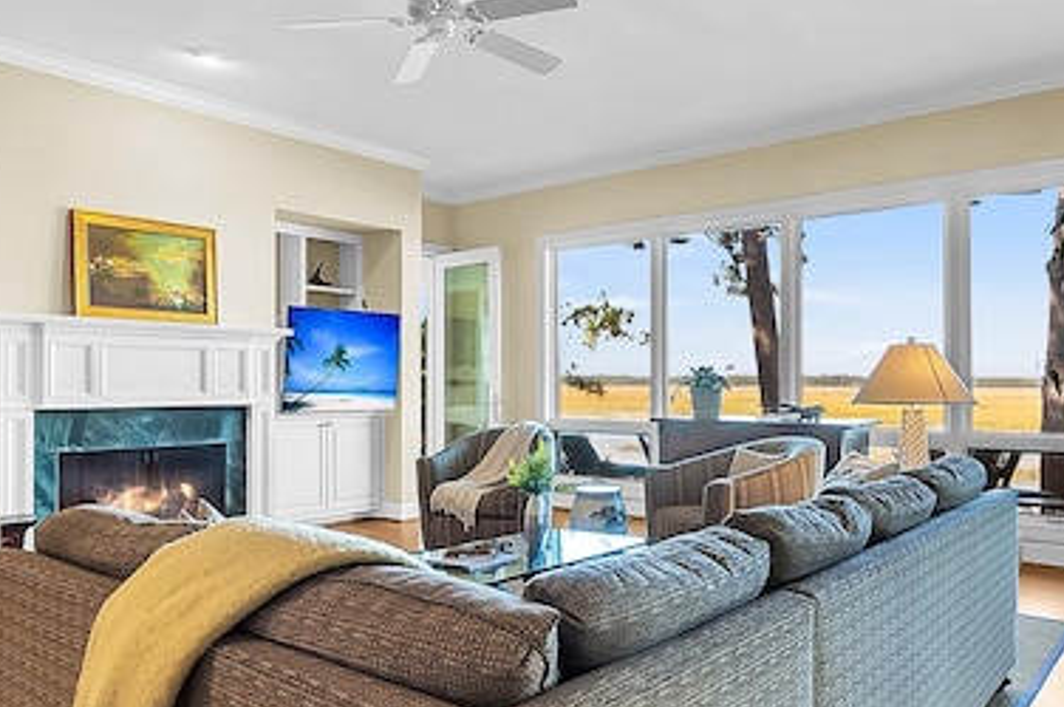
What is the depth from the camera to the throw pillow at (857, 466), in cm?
356.1
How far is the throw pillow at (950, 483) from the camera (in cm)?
284.7
